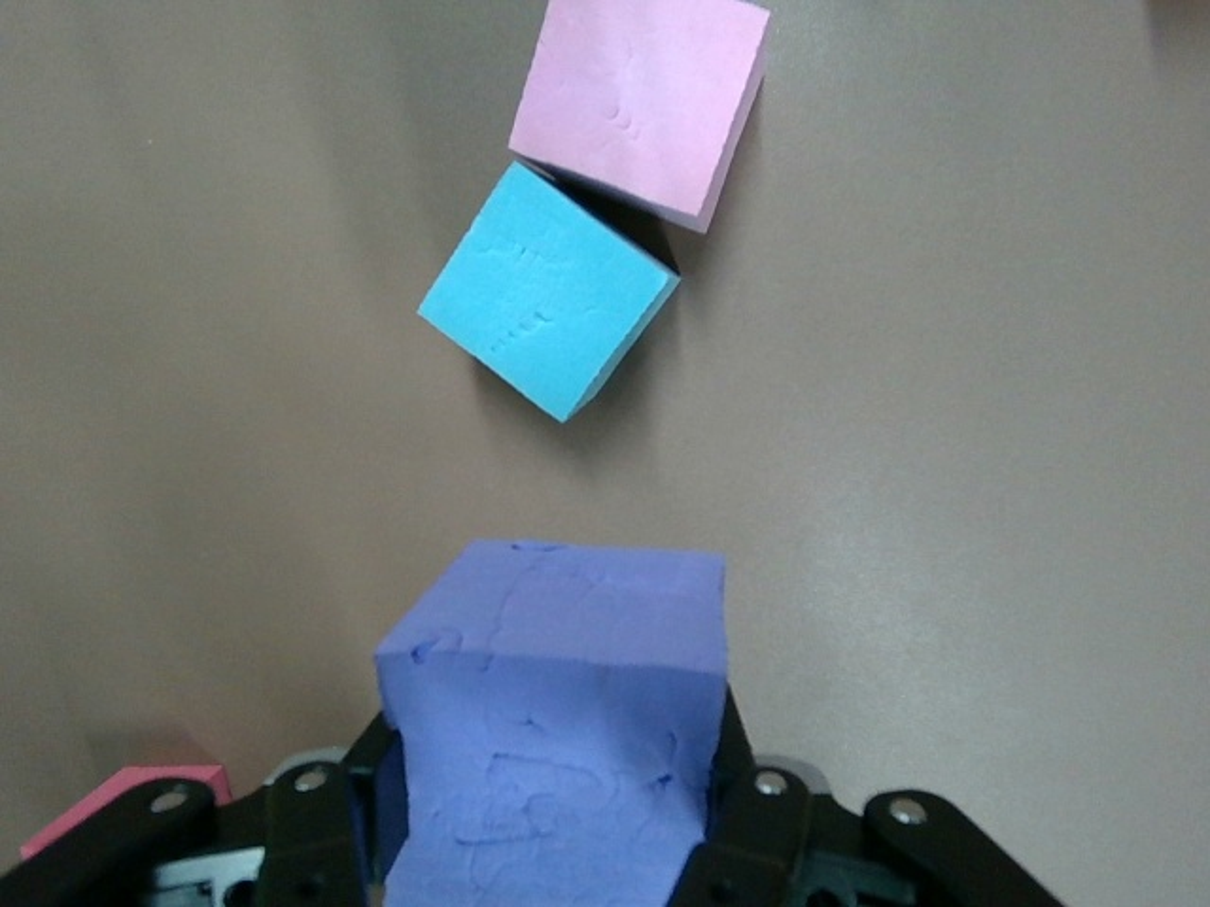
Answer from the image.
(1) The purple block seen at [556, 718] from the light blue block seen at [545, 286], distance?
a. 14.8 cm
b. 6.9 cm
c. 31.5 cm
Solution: a
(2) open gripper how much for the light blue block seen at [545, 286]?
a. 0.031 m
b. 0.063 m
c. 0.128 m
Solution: b
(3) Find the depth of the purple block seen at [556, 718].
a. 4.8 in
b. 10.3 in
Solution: a
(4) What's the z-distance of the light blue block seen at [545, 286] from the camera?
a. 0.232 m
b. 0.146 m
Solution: a
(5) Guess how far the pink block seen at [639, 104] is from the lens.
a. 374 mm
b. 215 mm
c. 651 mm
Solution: b
